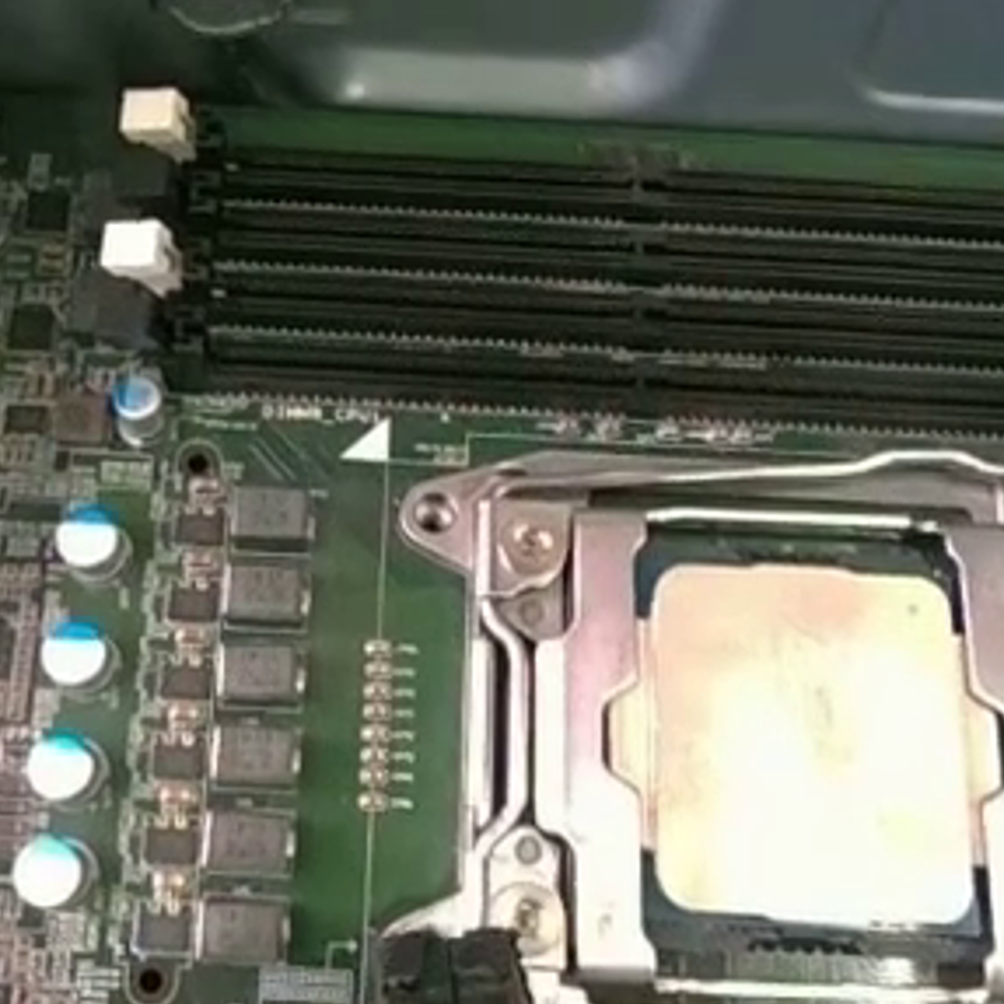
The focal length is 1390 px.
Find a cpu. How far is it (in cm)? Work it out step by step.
Location: (806, 743)
Endpoints: (616, 727), (978, 759)
Apparent size = sqrt((978 - 616)^2 + (759 - 727)^2) = 363 px
Actual size ≈ 4.5 cm
Distance from the camera = focal length * actual size / apparent size = 1390 * 4.5 / 363 = 17.2 cm
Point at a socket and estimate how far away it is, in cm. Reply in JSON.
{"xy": [540, 750], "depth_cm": 17.1}
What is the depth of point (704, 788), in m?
0.169
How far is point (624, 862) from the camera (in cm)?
16.6
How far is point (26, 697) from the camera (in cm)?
17.7
